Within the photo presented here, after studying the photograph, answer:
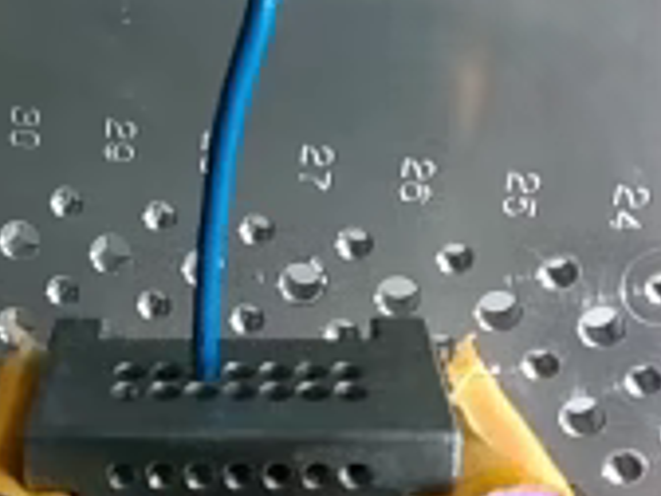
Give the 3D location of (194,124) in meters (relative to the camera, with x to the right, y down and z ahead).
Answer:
(-0.027, -0.025, 0.233)

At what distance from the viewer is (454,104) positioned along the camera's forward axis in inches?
8.97

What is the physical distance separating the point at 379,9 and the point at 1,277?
97mm

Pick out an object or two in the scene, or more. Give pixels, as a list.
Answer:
- black connector block (245, 411)
- blue cable (265, 17)

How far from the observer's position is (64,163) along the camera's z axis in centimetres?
23.8

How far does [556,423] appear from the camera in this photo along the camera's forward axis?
24.9 cm

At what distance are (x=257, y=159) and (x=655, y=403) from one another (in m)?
0.094

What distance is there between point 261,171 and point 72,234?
0.139 feet

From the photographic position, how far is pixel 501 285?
0.240 m

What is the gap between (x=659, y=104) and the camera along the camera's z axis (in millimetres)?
225

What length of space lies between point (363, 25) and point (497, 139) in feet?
0.110

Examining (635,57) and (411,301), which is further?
(411,301)

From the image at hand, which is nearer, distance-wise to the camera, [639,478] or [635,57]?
[635,57]

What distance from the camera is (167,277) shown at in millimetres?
245

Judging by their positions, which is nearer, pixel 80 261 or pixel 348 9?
pixel 348 9

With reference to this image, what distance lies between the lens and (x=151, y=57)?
0.229 m

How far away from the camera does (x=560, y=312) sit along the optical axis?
0.790 feet

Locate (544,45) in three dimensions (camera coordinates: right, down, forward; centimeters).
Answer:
(3.9, -3.7, 22.3)
